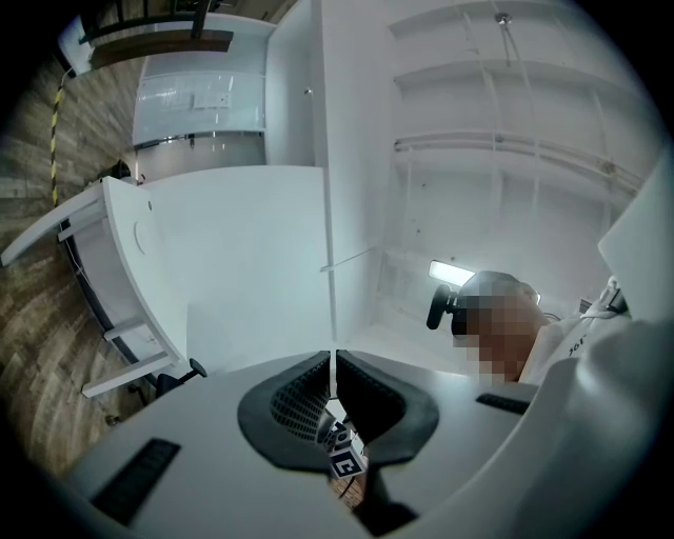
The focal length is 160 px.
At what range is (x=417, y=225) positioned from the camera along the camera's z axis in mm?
2280

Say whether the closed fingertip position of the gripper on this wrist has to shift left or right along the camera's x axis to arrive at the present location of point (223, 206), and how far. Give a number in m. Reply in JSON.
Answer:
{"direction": "left", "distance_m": 0.856}

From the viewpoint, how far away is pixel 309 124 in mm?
2771

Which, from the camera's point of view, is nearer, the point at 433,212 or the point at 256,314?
the point at 256,314

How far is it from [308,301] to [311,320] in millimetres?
303

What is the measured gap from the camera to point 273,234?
1.336 meters

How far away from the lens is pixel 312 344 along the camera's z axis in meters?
2.128

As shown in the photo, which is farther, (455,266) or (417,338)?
(417,338)

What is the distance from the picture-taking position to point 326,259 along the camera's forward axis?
1865 mm

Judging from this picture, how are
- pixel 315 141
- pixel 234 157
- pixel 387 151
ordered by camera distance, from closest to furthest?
1. pixel 315 141
2. pixel 387 151
3. pixel 234 157

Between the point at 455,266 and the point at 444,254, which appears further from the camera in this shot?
the point at 444,254

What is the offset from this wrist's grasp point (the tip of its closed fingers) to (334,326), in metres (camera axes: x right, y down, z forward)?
(-0.057, 0.806, 2.192)

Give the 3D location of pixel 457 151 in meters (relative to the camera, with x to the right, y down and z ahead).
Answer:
(1.527, -1.515, 1.453)

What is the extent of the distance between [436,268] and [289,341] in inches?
77.25

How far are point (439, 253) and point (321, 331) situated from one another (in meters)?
2.090

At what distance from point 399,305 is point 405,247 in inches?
39.94

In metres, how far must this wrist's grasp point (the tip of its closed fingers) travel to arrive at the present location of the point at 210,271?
1.368

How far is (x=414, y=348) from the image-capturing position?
8.187 feet

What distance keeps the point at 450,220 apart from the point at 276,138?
3595 millimetres

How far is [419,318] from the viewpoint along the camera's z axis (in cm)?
243.4

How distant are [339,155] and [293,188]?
651mm

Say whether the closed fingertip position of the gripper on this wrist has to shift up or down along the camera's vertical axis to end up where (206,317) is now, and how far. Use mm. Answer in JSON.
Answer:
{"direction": "down", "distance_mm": 351}

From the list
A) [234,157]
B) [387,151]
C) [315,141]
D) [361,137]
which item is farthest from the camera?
[234,157]

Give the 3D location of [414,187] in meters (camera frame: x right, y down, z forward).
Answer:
(1.179, -1.260, 2.149)

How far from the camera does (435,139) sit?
1.568 metres

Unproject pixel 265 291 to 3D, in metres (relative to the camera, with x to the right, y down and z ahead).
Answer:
(-0.686, 0.205, 1.439)

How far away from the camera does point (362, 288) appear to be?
2457mm
